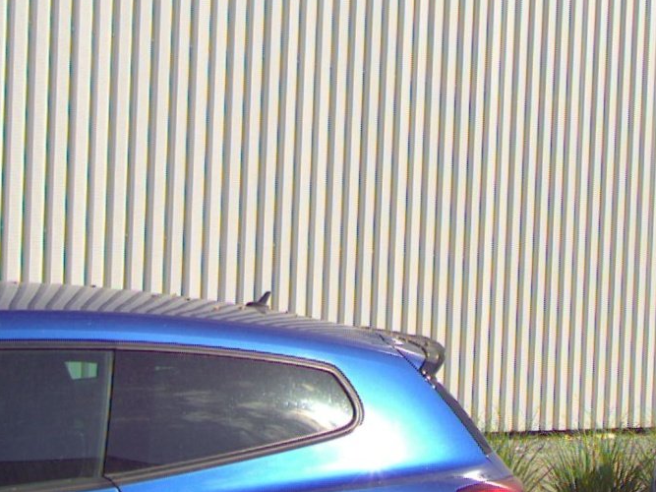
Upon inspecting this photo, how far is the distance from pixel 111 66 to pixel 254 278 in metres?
1.87

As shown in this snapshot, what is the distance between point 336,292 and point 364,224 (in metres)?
0.58

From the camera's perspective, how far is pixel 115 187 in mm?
6996

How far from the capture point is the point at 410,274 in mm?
8146

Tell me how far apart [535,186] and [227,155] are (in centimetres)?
294

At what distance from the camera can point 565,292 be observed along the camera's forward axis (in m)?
8.91

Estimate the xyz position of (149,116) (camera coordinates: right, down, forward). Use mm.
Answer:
(-1316, -912, 7123)

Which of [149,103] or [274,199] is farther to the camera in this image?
[274,199]

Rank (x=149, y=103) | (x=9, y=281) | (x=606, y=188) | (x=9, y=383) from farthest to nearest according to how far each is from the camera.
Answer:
1. (x=606, y=188)
2. (x=149, y=103)
3. (x=9, y=281)
4. (x=9, y=383)

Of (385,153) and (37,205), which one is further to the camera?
(385,153)

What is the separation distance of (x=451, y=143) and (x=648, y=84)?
7.61 ft

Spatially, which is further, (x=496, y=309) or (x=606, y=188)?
(x=606, y=188)

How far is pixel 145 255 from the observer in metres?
7.13

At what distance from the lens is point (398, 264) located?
8114mm

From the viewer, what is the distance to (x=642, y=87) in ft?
30.5

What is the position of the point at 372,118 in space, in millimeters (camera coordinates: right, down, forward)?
(357, -995, 8041)

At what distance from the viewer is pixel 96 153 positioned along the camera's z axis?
6953mm

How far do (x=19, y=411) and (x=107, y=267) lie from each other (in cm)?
466

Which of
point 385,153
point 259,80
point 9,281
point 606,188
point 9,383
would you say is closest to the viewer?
point 9,383

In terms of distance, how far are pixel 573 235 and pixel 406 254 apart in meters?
1.79

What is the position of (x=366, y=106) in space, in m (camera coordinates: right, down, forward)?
(0.31, -1.09, 7.99)

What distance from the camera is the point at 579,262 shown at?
8.98 m

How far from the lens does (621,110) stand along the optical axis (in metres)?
9.23
